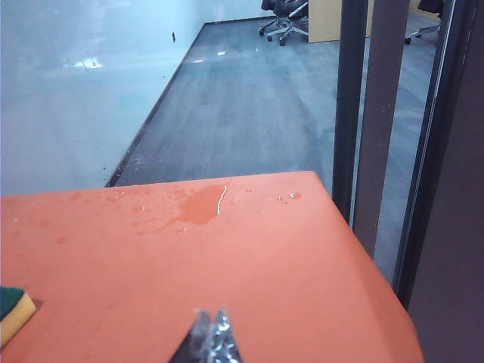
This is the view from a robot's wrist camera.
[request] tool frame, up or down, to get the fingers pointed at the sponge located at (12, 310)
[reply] Move down.
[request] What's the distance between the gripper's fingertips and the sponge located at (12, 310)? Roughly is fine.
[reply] Around 294 millimeters to the sponge located at (12, 310).
